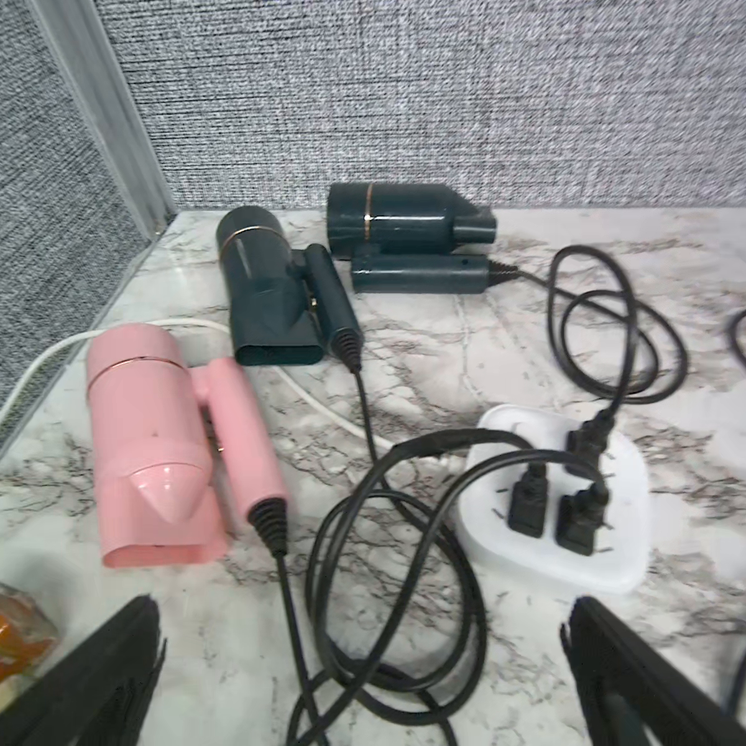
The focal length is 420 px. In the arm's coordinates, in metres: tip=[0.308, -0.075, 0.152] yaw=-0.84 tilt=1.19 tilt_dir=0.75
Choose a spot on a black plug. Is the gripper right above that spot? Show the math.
Black plug: pixel (584, 506)
Going straight down, the gripper lands at: (367, 677)
Gap right in the picture ≈ 0.104 m
Gap up in the picture ≈ 0.062 m
Picture right, in the arm's axes = (cos(yaw), sin(yaw)) = (cos(-0.84), sin(-0.84)) = (0.667, -0.745)
Picture up, in the arm's axes = (-sin(yaw), cos(yaw)) = (0.745, 0.667)
Move = gap right · picture right + gap up · picture up = 0.104 · (0.667, -0.745) + 0.062 · (0.745, 0.667) = (0.116, -0.036) m
Goal = tip + move = (0.308, -0.075) + (0.116, -0.036) = (0.424, -0.111) m
Distance to move = √(0.116² + (-0.036)²) = 0.121 m
Lined up (within 0.02 m)? 0.121 ≥ 0.02, so no
